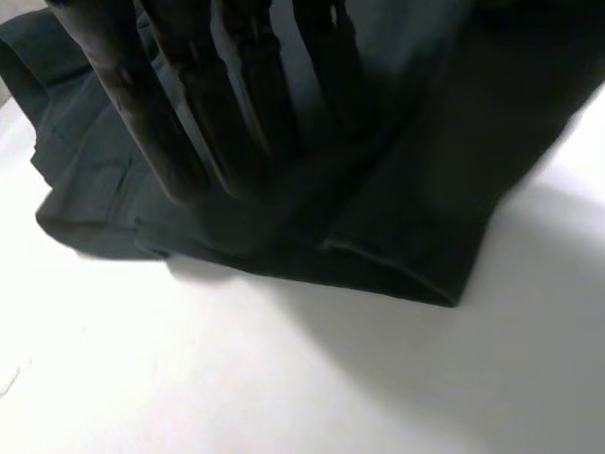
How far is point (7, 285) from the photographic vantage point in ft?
0.893

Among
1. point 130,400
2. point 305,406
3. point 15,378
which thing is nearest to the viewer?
point 305,406

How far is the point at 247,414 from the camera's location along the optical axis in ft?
0.495

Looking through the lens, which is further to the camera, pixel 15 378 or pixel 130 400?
pixel 15 378

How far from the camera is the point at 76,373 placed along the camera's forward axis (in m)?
0.201

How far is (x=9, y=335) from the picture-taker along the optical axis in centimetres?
24.5

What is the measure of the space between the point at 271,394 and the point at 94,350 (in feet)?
0.328

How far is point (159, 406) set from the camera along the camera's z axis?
16.9 cm

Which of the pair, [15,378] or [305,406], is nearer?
[305,406]

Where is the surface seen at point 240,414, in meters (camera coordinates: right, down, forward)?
(-0.021, 0.064, 0.152)

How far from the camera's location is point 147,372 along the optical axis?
0.181 m

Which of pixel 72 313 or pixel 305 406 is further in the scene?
pixel 72 313

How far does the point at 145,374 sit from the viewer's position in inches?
7.13

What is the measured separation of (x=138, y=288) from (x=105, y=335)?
0.025 m

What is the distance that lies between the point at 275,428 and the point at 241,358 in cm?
3.0

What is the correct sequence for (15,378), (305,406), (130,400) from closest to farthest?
1. (305,406)
2. (130,400)
3. (15,378)

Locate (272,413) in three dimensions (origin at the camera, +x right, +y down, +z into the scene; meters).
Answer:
(-0.010, 0.062, 0.148)

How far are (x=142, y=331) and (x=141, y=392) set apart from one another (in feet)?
0.095

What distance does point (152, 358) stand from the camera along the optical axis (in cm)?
18.4

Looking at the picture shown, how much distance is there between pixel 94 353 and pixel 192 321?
0.180ft

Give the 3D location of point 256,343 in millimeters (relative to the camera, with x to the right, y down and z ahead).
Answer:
(-17, 44, 167)

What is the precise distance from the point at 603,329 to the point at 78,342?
21.5cm

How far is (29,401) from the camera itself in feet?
0.676
